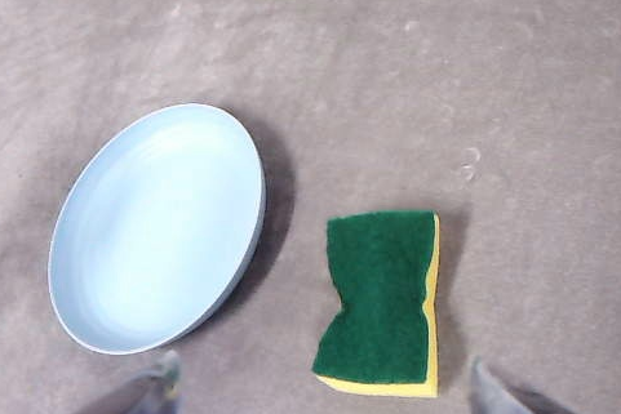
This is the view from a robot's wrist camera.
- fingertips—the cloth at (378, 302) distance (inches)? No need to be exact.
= 7
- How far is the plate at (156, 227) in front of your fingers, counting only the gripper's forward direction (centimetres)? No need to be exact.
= 32
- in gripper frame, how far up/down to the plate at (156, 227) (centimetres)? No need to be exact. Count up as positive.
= -7
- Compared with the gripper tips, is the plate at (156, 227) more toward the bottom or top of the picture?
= top
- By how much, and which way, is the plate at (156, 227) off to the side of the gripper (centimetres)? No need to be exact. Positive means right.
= -13
